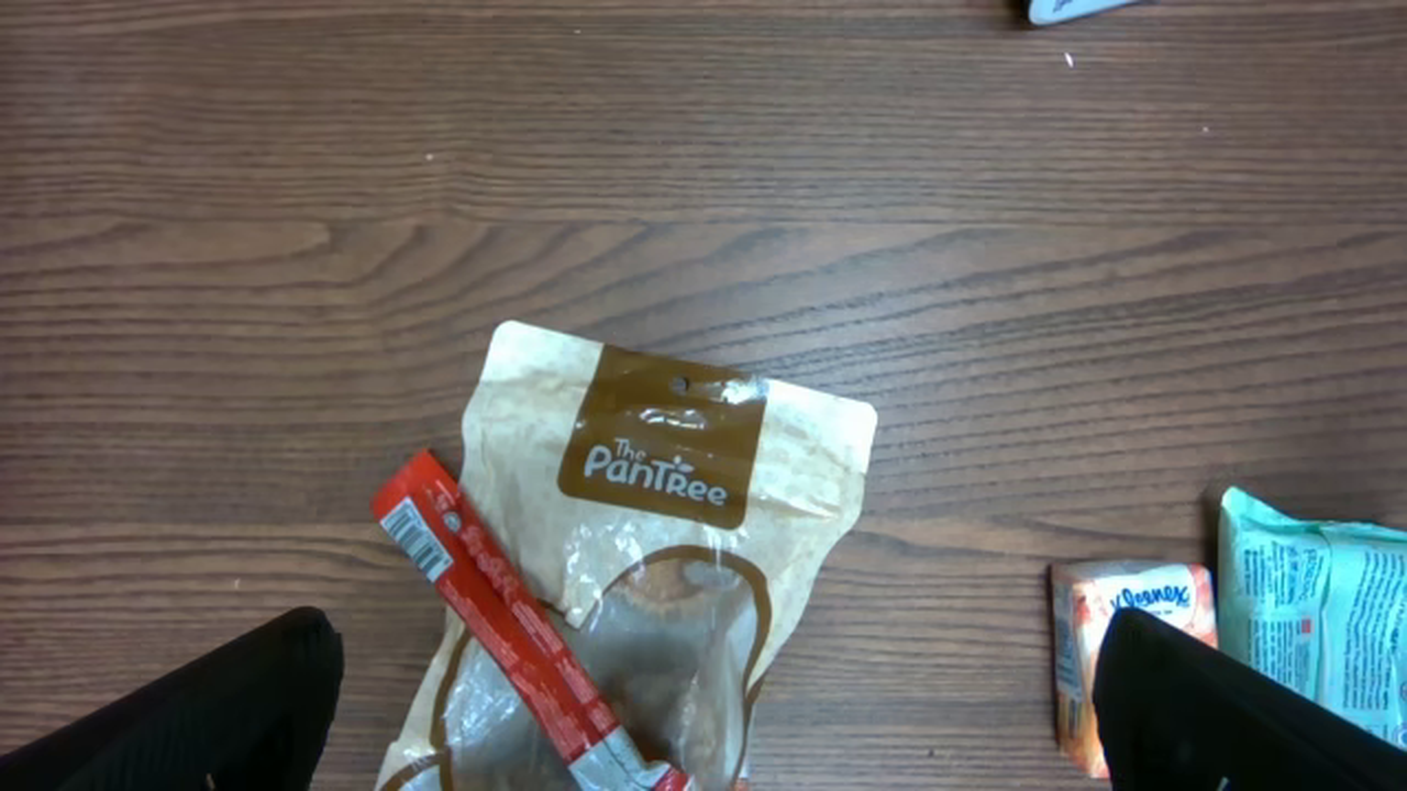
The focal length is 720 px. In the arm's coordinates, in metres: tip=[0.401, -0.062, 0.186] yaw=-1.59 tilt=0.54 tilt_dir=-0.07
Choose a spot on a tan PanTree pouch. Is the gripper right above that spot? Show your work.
Tan PanTree pouch: pixel (662, 480)
Going straight down, the gripper lands at: (690, 530)
Offset right in the picture: about -0.010 m
Offset up in the picture: about 0.018 m
Picture right, in the arm's axes = (cos(yaw), sin(yaw)) = (cos(-1.59), sin(-1.59)) = (-0.019, -1.000)
Picture up, in the arm's axes = (-sin(yaw), cos(yaw)) = (1.000, -0.019)
Move = offset right * picture right + offset up * picture up = -0.010 * (-0.019, -1.000) + 0.018 * (1.000, -0.019) = (0.018, 0.010) m
Goal = tip + move = (0.401, -0.062) + (0.018, 0.010) = (0.419, -0.052) m
Length of the move = sqrt(0.018^2 + 0.010^2) = 0.021 m
Lined up (within 0.02 m)? 0.021 >= 0.02, so no
